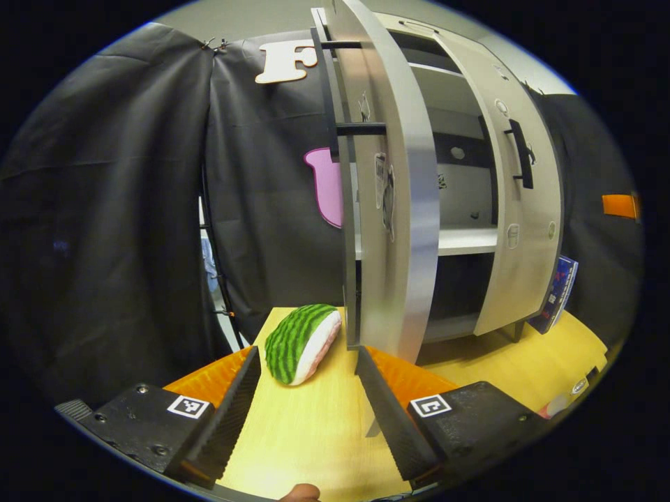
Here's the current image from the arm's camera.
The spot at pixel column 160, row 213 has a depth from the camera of 39 centimeters.
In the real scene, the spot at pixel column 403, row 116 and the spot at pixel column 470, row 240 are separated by 38 centimeters, point to point.
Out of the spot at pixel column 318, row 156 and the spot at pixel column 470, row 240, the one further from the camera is the spot at pixel column 318, row 156.
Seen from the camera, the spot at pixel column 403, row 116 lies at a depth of 8 centimeters.
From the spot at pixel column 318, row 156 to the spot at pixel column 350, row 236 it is 40 centimeters.
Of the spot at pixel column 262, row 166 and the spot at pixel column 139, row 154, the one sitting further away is the spot at pixel column 262, row 166.
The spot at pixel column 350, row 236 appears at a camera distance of 33 centimeters.
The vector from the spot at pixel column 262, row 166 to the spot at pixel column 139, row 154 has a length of 36 centimeters.
